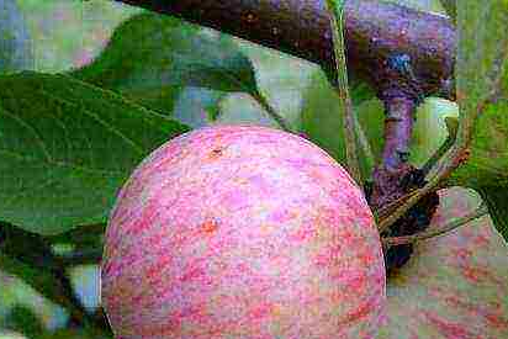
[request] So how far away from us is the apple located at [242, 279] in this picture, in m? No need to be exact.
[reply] Estimated at 0.34 metres.
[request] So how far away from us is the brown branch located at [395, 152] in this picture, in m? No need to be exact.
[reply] Estimated at 0.41 metres.
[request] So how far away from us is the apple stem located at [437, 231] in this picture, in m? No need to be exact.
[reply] Estimated at 0.40 metres.
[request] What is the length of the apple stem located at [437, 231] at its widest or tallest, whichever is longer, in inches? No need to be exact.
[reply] I'd guess 1 inch.
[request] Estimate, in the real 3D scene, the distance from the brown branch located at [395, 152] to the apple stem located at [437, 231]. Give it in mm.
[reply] Approximately 26 millimetres.
